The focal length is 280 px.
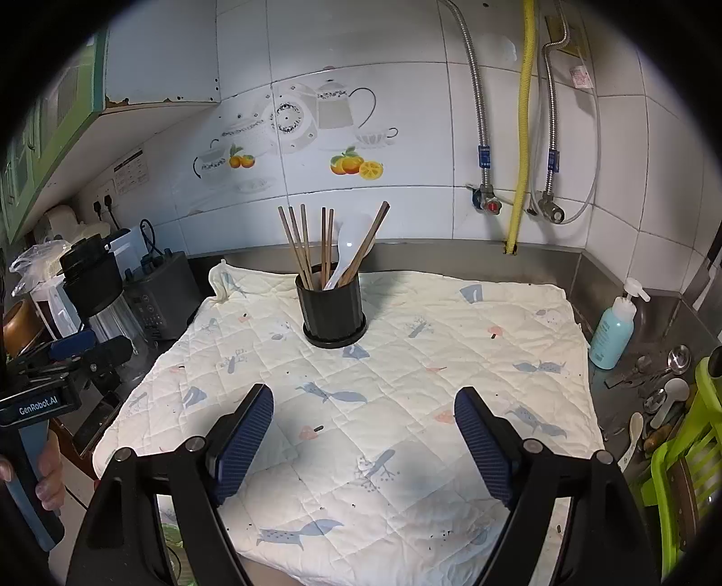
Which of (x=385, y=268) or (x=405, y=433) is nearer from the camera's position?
(x=405, y=433)

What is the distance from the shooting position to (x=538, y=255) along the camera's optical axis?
479 mm

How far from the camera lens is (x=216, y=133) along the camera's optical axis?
0.442 metres

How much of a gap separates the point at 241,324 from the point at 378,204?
1.201 feet

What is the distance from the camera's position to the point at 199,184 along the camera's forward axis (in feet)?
1.689

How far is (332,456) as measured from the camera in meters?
0.295

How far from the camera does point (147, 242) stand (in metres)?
0.587

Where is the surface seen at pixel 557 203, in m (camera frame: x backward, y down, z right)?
(-0.428, -0.218, 0.397)

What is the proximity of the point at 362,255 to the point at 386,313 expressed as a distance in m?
0.136

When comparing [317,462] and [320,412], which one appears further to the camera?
[320,412]

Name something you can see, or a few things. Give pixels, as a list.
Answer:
- soap bottle [613,325]
- loose spoons [672,392]

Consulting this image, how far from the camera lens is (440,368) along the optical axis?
0.395 m

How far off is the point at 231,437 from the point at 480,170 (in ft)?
1.761

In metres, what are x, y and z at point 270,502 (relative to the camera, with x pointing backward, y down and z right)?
(-0.245, 0.215, -0.102)

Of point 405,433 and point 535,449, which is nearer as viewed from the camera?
point 535,449

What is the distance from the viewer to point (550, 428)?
0.905 feet

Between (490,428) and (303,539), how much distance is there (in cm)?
25.7

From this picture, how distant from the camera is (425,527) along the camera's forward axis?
0.210 m
